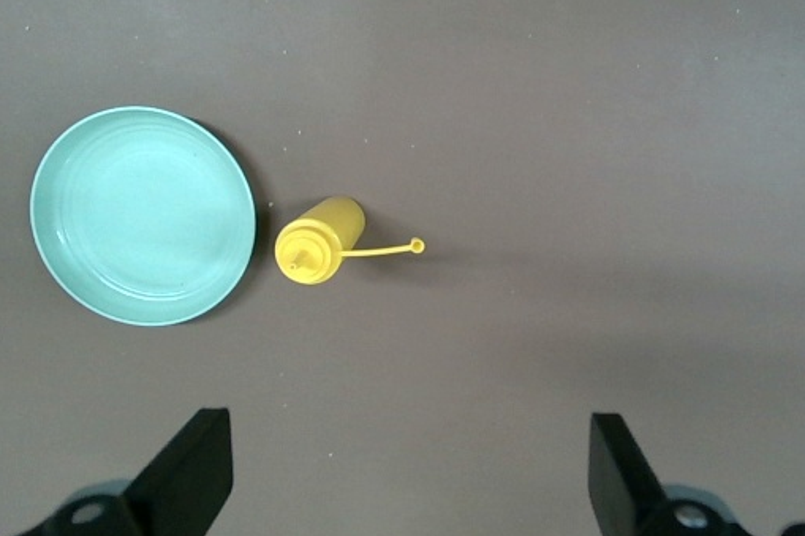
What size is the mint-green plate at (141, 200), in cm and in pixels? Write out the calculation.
Actual size ≈ 19.8 cm
Edges: (62, 135), (224, 297)
Size in pixels = √((224 - 62)² + (297 - 135)²) = 229 px
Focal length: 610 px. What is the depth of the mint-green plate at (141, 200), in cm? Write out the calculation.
Depth = focal length · actual size / size in pixels = 610 · 19.8 / 229 = 52.7 cm
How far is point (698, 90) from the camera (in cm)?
55.8
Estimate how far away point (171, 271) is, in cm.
56.5
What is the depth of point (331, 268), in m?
0.43
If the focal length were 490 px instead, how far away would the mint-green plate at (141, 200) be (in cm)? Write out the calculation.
Depth = focal length · actual size / size in pixels = 490 · 19.8 / 229 = 42.4 cm
